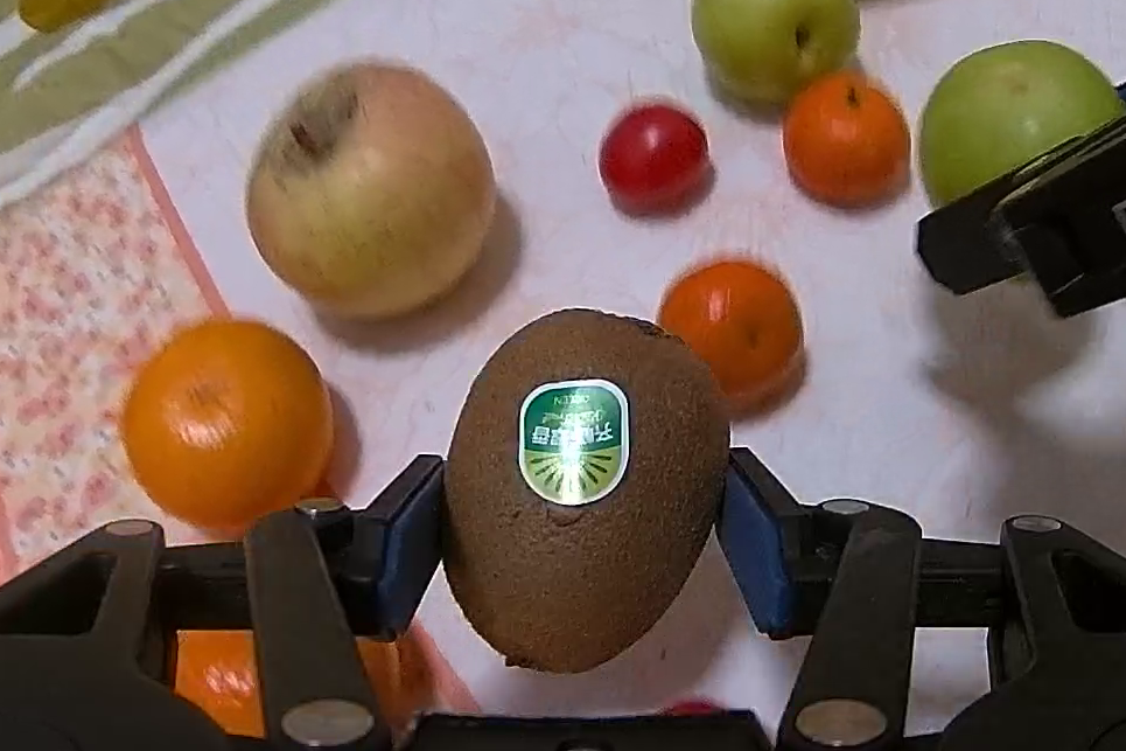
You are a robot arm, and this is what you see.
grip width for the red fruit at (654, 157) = 3.3 cm
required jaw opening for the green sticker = 1.7 cm
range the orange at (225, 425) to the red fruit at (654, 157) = 14.0 cm
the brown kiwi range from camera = 12.6 cm
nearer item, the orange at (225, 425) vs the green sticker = The green sticker
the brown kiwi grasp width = 4.4 cm
